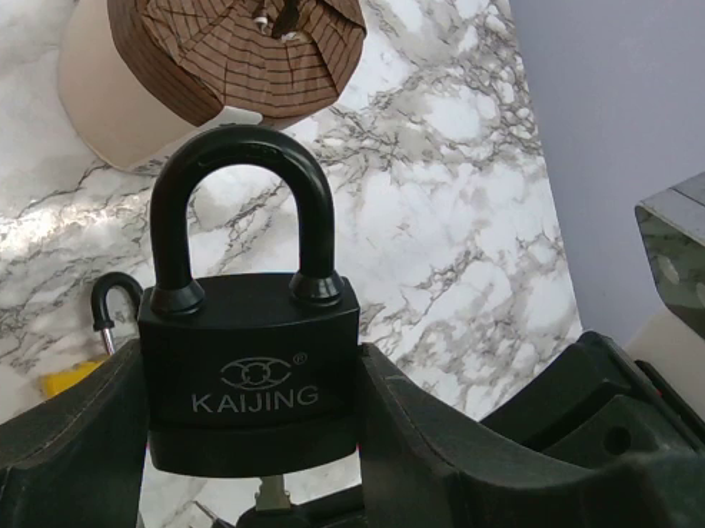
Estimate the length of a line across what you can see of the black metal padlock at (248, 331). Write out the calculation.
Physical size ≈ 8.3 cm
Edge pixels: (248, 126), (248, 475)
Size in pixels = 475 − 126 = 349 px
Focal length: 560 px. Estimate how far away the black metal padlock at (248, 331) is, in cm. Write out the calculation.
Depth = focal length × physical size ÷ size in pixels = 560 × 8.3 ÷ 349 = 13.3 cm
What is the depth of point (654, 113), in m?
0.54
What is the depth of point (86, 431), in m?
0.09
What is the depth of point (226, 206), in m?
0.35
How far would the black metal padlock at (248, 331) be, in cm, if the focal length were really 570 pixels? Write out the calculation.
Depth = focal length × physical size ÷ size in pixels = 570 × 8.3 ÷ 349 = 13.6 cm
